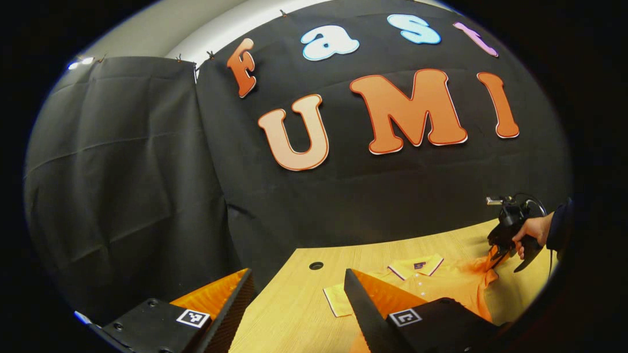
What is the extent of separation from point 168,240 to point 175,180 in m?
0.31

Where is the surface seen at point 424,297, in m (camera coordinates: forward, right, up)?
(0.295, 0.284, -0.324)

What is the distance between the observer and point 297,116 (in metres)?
0.68

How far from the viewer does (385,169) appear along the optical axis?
2.018ft

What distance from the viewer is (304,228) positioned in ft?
2.45

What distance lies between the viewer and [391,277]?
427 millimetres

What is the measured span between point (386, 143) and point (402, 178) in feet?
0.50

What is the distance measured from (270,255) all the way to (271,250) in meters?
0.04

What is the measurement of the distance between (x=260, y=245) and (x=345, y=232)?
1.404 ft

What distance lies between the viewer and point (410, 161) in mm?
592

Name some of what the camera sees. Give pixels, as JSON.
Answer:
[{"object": "shirt", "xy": [448, 284]}]

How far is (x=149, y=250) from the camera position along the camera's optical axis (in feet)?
1.56

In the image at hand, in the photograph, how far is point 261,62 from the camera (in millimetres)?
700

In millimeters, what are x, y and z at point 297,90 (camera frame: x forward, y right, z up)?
(666, -57, 392)

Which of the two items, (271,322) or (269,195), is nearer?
(271,322)

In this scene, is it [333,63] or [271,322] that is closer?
[271,322]

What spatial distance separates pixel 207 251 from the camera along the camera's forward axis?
0.69 m
